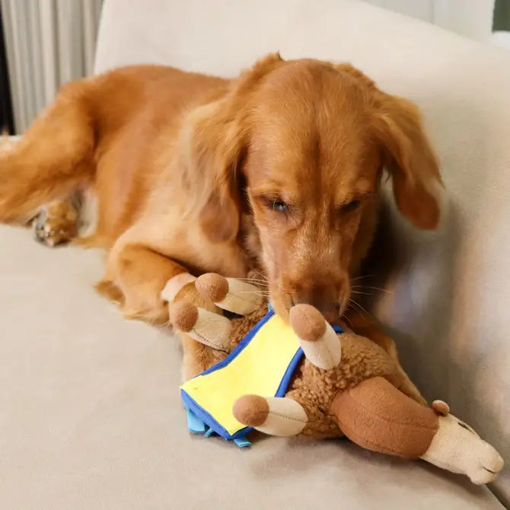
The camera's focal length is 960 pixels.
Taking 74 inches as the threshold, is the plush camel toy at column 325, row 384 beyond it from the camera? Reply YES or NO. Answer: NO.
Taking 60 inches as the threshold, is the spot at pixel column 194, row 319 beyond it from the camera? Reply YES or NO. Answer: NO.
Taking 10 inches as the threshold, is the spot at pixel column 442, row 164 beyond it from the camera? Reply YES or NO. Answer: YES.
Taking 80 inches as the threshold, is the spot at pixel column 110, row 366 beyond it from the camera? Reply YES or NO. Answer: NO.
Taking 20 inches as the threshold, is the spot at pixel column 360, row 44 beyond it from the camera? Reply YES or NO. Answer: YES.
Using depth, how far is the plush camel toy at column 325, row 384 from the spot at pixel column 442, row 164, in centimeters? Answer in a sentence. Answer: The estimated distance from the spot at pixel column 442, row 164 to the plush camel toy at column 325, row 384 is 27.9 centimeters.
